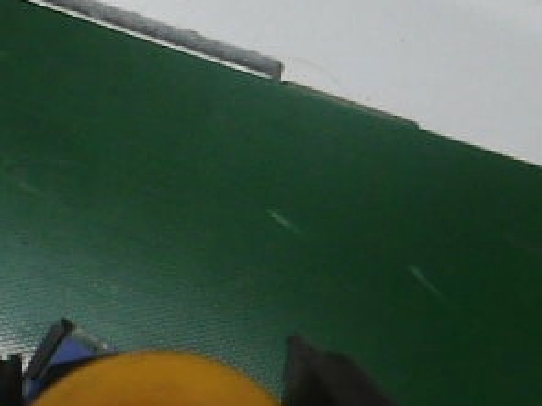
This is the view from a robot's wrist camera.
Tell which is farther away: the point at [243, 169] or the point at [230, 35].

the point at [230, 35]

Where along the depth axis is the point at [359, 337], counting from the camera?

191 millimeters

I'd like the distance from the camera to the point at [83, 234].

182 millimeters

